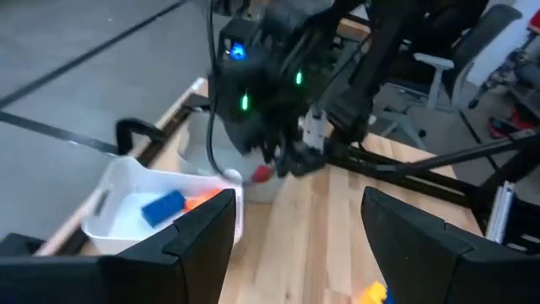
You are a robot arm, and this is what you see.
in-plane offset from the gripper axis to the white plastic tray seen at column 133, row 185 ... Left: 0.239 metres / down: 0.144 metres.
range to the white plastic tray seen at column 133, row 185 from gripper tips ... 0.413 metres.
